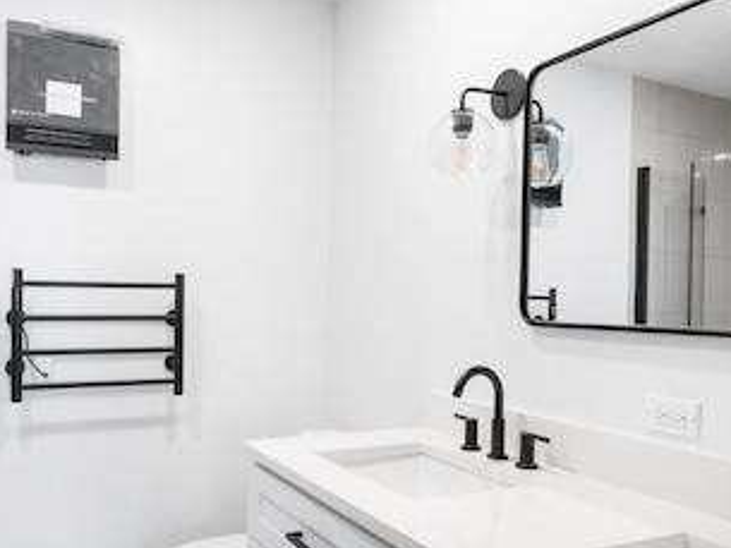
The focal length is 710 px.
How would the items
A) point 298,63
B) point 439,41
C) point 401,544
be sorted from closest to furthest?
1. point 401,544
2. point 439,41
3. point 298,63

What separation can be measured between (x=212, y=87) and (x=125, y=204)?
559 mm

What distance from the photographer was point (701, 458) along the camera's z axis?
1363 mm

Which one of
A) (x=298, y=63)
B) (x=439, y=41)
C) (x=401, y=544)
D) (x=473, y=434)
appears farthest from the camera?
(x=298, y=63)

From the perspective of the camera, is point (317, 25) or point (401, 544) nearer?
point (401, 544)

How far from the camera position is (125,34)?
2.54m

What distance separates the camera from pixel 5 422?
2290 mm

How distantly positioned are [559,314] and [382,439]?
1.95ft

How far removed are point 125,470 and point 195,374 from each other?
0.42 metres

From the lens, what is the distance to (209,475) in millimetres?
2613

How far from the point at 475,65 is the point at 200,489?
69.1 inches

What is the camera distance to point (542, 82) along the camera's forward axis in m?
1.83

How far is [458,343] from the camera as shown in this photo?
211 centimetres

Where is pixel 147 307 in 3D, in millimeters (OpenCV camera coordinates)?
(-788, 125, 2521)

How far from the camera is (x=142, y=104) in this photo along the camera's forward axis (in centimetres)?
256

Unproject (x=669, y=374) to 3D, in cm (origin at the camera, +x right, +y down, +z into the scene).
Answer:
(62, 21, 148)

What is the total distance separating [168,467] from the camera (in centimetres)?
254

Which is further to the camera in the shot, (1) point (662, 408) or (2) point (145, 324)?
(2) point (145, 324)

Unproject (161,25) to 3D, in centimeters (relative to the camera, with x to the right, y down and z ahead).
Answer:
(-74, -90, 260)

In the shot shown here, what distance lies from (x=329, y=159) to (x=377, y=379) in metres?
0.95

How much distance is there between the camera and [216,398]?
104 inches

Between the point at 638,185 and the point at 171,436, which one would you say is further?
the point at 171,436

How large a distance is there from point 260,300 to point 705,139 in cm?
172
